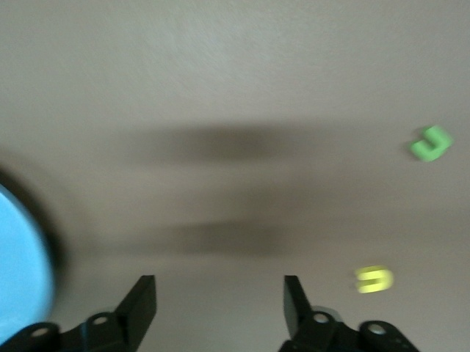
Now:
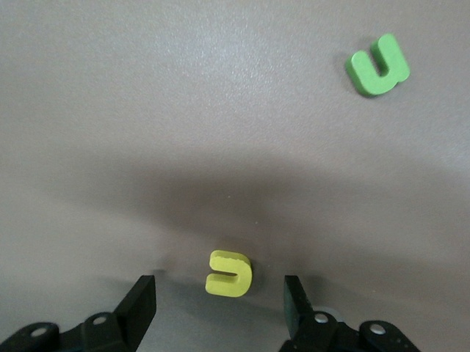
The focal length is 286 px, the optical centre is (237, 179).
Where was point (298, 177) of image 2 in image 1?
[396, 215]
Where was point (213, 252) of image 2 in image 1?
[359, 270]
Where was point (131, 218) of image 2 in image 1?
[307, 268]
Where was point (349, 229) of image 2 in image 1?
[435, 231]
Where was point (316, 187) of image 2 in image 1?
[408, 216]
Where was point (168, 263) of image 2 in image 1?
[334, 284]
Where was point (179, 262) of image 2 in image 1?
[340, 281]
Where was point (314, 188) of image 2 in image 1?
[407, 217]
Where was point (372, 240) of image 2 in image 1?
[450, 232]
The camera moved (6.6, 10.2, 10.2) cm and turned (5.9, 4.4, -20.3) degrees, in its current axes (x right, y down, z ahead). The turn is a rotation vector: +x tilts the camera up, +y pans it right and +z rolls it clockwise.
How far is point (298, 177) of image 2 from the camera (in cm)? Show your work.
Same point in image 1: (396, 215)
Lens distortion: small
Corrected for the turn = (396, 215) rotated by (-5.9, -4.4, 20.3) degrees = (346, 292)
Shift in y = 292 - 177 = 115 px
Pixels from centre = 292 - 179 = 113 px
Depth = (focal length × move down - pixels from centre × move ahead) / shift = (286 × 10.2 - 113 × 10.2) / 115 = (2917.2 - 1152.6) / 115 = 1764.6 / 115 = 15.3 cm
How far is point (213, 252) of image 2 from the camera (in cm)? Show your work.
Same point in image 1: (359, 270)
Lens distortion: small
Corrected for the turn = (359, 270) rotated by (-5.9, -4.4, 20.3) degrees = (295, 335)
Shift in y = 335 - 252 = 83 px
Pixels from centre = 335 - 179 = 156 px
Depth = (focal length × move down - pixels from centre × move ahead) / shift = (286 × 10.2 - 156 × 10.2) / 83 = (2917.2 - 1591.2) / 83 = 1326 / 83 = 16.0 cm
